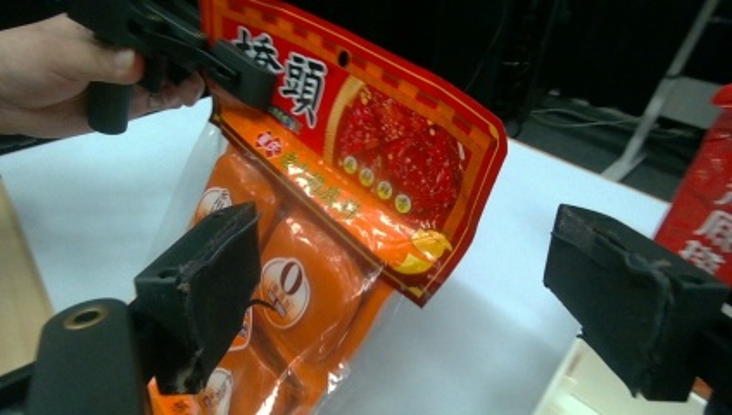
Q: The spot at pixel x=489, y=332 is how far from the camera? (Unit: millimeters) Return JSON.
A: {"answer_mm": 278}
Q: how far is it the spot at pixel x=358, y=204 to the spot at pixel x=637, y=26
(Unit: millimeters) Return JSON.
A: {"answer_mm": 2117}
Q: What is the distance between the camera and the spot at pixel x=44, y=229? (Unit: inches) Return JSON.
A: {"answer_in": 14.2}
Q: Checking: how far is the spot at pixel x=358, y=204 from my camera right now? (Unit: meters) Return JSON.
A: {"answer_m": 0.177}
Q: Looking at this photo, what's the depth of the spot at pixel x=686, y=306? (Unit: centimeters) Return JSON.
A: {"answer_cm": 6.1}
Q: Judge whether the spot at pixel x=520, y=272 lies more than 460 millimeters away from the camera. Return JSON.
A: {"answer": false}
